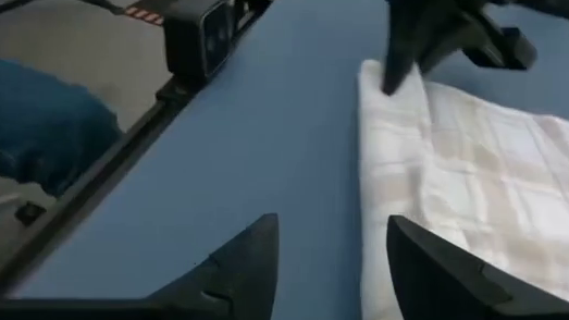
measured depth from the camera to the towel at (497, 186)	23 cm
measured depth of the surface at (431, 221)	19 cm
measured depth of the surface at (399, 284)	9 cm
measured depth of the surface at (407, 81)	28 cm
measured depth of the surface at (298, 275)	17 cm
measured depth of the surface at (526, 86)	35 cm
